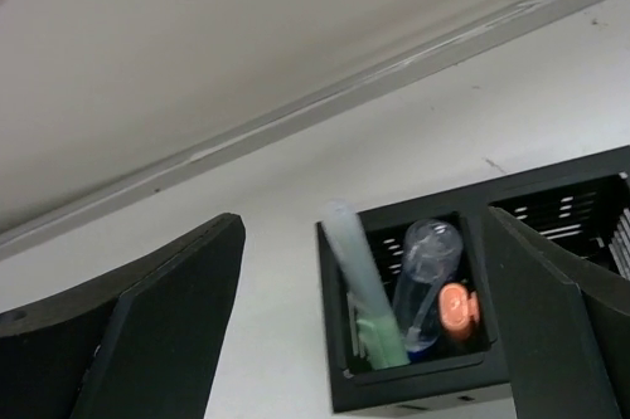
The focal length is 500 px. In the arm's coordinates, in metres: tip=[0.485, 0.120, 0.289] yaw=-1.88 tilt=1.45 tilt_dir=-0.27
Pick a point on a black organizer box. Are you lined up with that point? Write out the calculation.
Black organizer box: at (594, 204)
Spot straight below the gripper: (438, 323)
Gap right in the picture ≈ 0.091 m
Gap up in the picture ≈ 0.072 m
Picture right, in the arm's axes = (cos(yaw), sin(yaw)) = (cos(-1.88), sin(-1.88)) = (-0.304, -0.953)
Picture up, in the arm's axes = (-sin(yaw), cos(yaw)) = (0.953, -0.304)
Move = gap right × picture right + gap up × picture up = 0.091 × (-0.304, -0.953) + 0.072 × (0.953, -0.304) = (0.041, -0.109) m
Goal = tip + move = (0.485, 0.120) + (0.041, -0.109) = (0.526, 0.011) m
Distance to move = √(0.041² + (-0.109)²) = 0.116 m
Lined up (within 0.02 m)? 0.116 ≥ 0.02, so no
